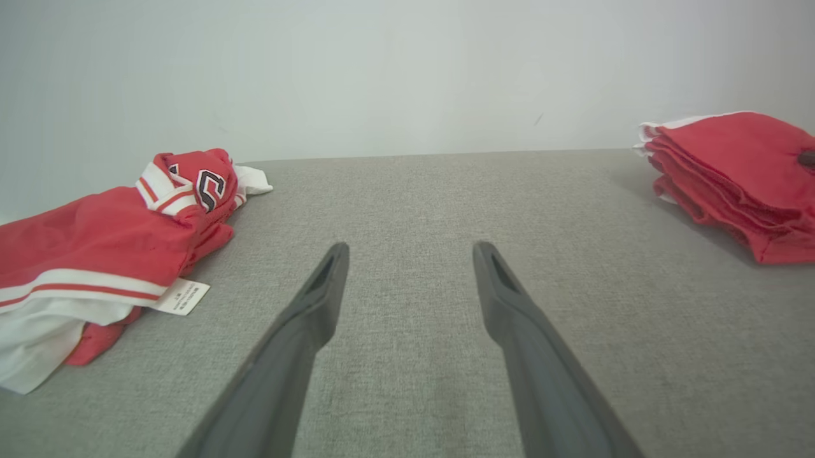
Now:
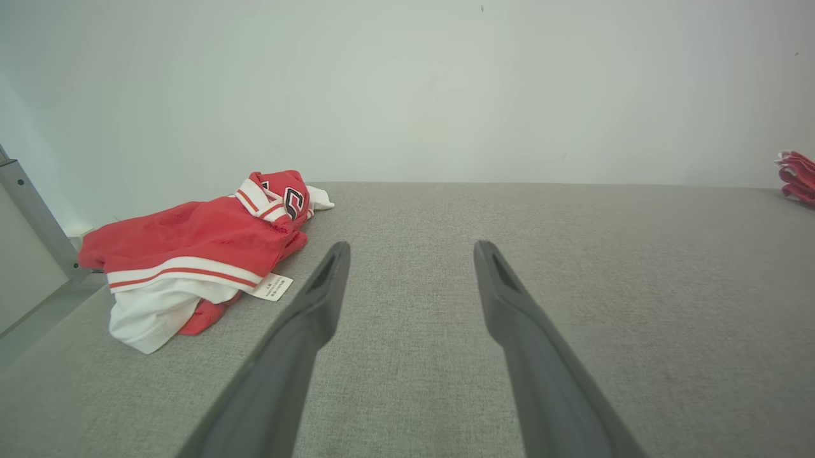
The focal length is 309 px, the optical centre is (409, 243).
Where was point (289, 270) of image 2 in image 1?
[207, 274]
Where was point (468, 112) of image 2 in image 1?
[431, 75]
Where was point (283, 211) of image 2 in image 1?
[189, 201]
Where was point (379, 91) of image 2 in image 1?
[328, 52]
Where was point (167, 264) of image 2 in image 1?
[39, 280]
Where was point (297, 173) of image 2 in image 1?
[222, 152]
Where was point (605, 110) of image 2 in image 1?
[580, 67]
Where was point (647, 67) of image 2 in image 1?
[624, 17]
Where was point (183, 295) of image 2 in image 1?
[57, 319]
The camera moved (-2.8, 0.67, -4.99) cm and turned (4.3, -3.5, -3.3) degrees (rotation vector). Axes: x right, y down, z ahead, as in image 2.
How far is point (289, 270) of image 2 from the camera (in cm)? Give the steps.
In image 1: (207, 274)
Lens distortion: small
With the camera's turn undone = (207, 274) rotated by (-4.3, 3.5, 3.3) degrees = (229, 285)
Disparity in x = 229 - 289 = -60 px
Pixels from centre = 229 - 409 = -180 px
Depth = (focal length * move right - pixels from centre * move ahead) / disparity = (309 * (-2.8) - (-180) * (-4.99)) / (-60) = (-865.2 - 898.2) / (-60) = -1763.4 / (-60) = 29.4 cm
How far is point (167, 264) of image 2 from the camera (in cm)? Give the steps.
In image 1: (39, 280)
Lens distortion: too large to triangulate
Depth ~ 23.6 cm
